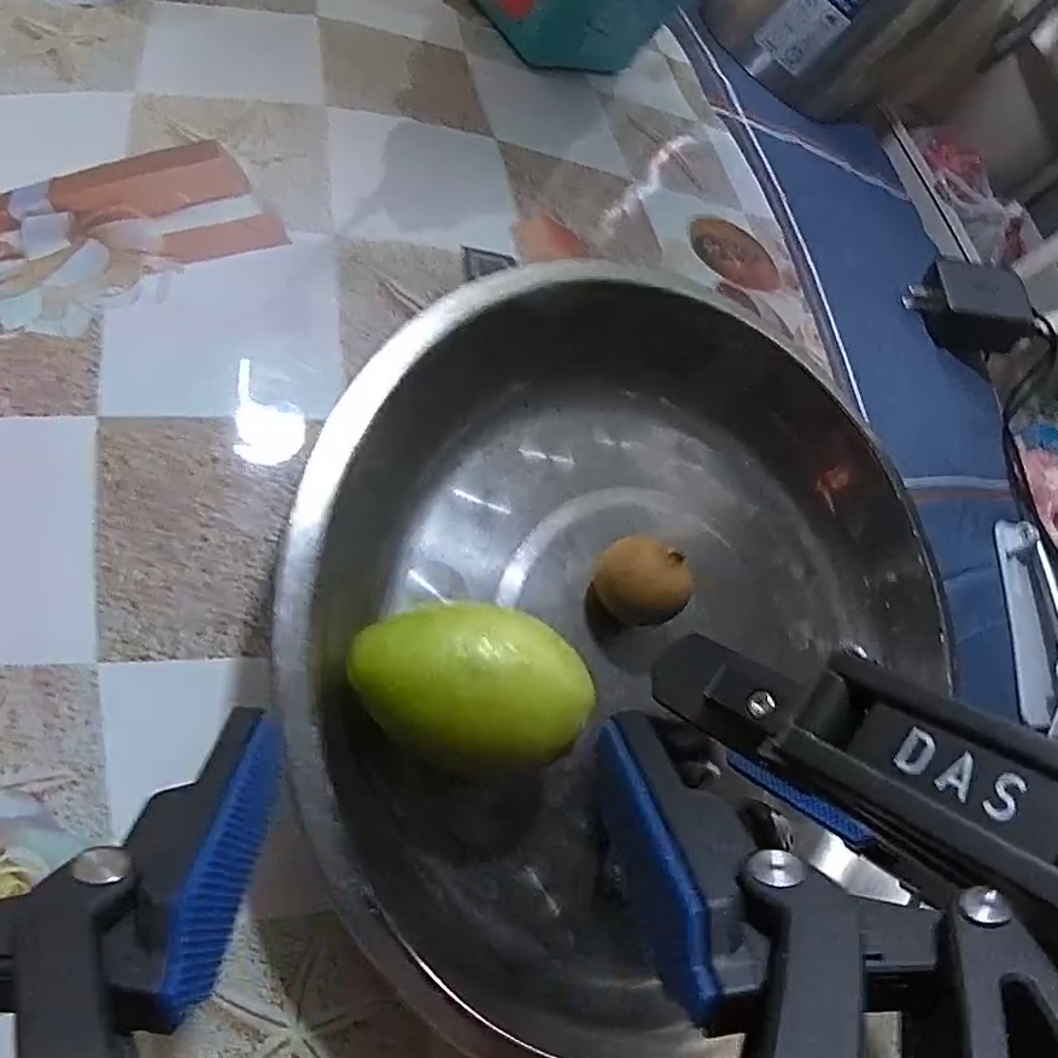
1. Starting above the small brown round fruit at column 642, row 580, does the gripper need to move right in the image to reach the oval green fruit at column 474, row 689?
no
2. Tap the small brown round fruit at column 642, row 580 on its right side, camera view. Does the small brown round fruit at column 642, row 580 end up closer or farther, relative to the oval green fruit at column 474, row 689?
closer
